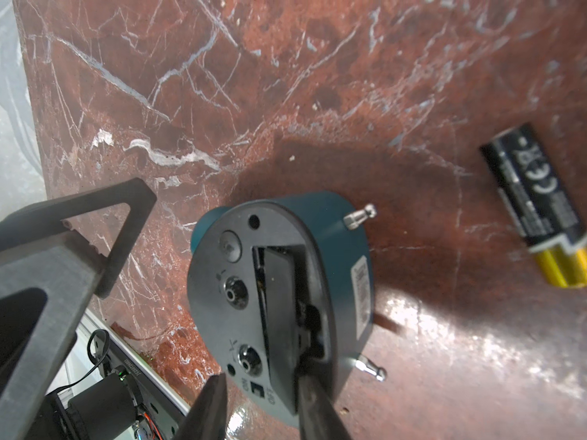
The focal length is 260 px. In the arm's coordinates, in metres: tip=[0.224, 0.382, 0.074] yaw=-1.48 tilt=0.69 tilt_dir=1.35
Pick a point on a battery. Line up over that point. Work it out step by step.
Battery: at (542, 210)
Spot straight below the gripper: (273, 373)
Offset right in the picture ≈ 0.066 m
Offset up in the picture ≈ 0.059 m
Picture right, in the arm's axes = (cos(yaw), sin(yaw)) = (cos(-1.48), sin(-1.48)) = (0.091, -0.996)
Picture up, in the arm's axes = (-sin(yaw), cos(yaw)) = (0.996, 0.091)
Move = offset right × picture right + offset up × picture up = 0.066 × (0.091, -0.996) + 0.059 × (0.996, 0.091) = (0.065, -0.060) m
Goal = tip + move = (0.224, 0.382) + (0.065, -0.060) = (0.289, 0.322) m
Length of the move = √(0.065² + (-0.060)²) = 0.088 m
Lined up to begin with (within 0.02 m)? 0.088 ≥ 0.02, so no
